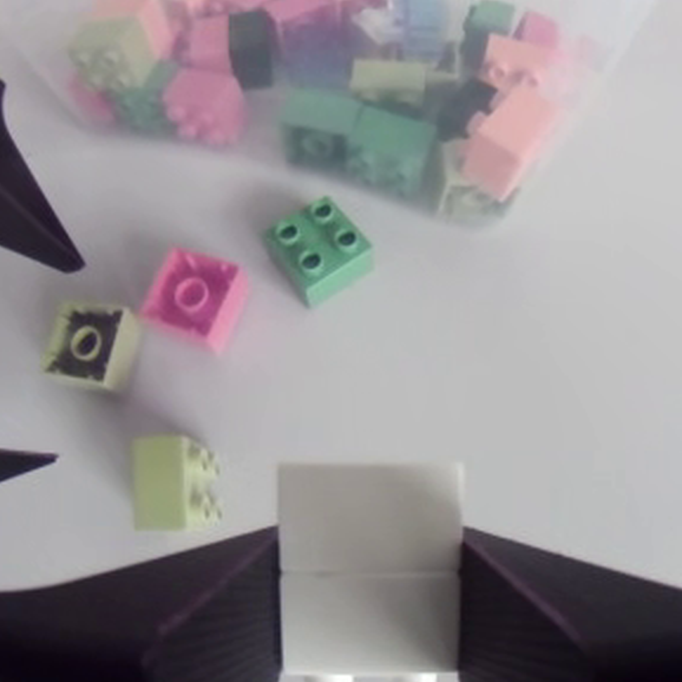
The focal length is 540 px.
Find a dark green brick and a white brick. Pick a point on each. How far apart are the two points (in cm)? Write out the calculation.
Dark green brick: pixel (322, 251), depth: about 19.7 cm
White brick: pixel (371, 588), depth: about 8.4 cm
Offset in the image plane: about 8.8 cm
Depth offset = 19.7 - 8.4 = 11.3 cm
Distance = sqrt(offset in the image plane^2 + depth offset^2) = sqrt(8.8^2 + 11.3^2) = 14.3 cm
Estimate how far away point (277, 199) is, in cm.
22.4
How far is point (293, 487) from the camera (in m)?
0.089
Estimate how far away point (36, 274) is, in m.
0.215
